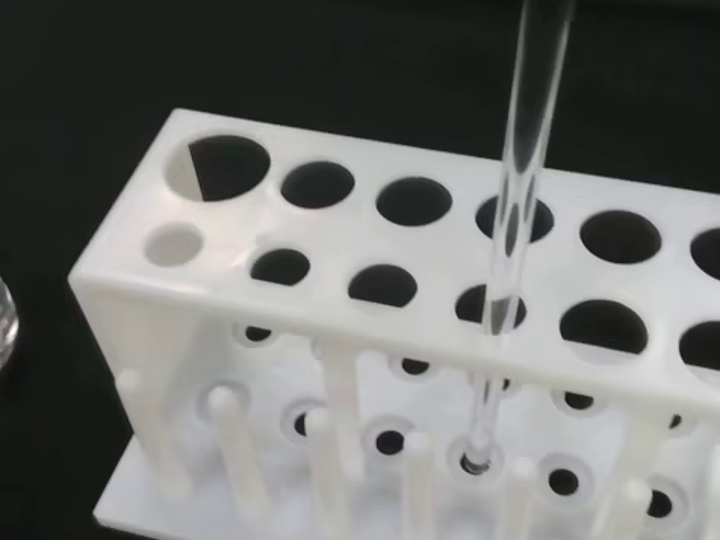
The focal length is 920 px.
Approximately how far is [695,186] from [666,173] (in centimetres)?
1.3

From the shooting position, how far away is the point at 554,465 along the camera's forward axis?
0.968 ft

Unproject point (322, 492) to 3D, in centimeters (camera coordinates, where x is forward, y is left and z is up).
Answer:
(26.1, 1.0, -6.3)

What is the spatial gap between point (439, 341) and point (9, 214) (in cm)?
23.2

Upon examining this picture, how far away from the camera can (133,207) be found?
0.856 feet

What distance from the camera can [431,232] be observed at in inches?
9.76

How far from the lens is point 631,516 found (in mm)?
226

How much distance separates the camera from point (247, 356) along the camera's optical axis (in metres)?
0.328

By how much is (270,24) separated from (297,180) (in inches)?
8.31

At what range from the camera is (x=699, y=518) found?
27.9cm

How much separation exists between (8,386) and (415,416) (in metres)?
0.145

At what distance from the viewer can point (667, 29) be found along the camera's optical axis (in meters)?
0.440

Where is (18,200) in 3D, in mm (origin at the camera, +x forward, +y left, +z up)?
(391, 142, 29)

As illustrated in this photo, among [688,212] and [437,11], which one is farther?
[437,11]

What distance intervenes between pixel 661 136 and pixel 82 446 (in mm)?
263

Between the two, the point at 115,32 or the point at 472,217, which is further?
the point at 115,32

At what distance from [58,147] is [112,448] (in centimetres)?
15.8

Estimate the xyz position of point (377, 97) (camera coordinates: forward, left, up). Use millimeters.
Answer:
(420, -8, 78)

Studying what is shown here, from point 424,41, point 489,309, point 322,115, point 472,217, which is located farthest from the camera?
point 424,41

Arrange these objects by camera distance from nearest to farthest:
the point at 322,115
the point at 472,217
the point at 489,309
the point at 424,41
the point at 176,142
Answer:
the point at 489,309
the point at 472,217
the point at 176,142
the point at 322,115
the point at 424,41

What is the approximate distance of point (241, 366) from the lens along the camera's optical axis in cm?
32.6

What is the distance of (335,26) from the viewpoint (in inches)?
17.94

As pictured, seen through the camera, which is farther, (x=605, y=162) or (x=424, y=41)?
(x=424, y=41)
